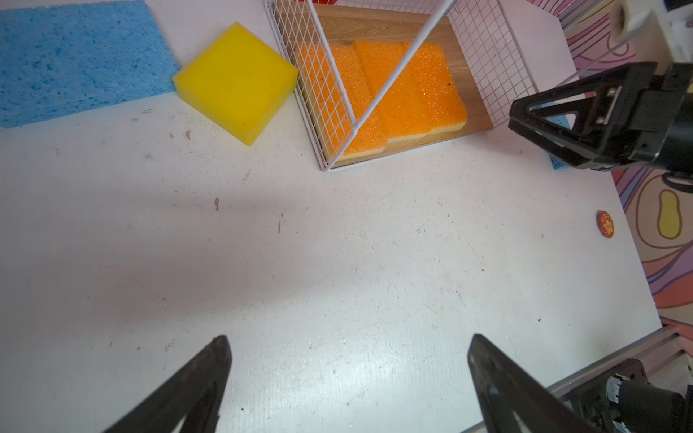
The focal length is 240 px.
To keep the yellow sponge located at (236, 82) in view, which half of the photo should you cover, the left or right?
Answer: right
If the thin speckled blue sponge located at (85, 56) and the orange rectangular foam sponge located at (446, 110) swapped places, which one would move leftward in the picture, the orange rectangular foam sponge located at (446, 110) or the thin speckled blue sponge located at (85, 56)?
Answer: the orange rectangular foam sponge
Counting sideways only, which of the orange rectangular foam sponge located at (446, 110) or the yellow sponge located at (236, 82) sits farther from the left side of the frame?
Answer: the orange rectangular foam sponge
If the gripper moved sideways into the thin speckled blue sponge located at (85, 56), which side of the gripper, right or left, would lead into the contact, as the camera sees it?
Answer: left
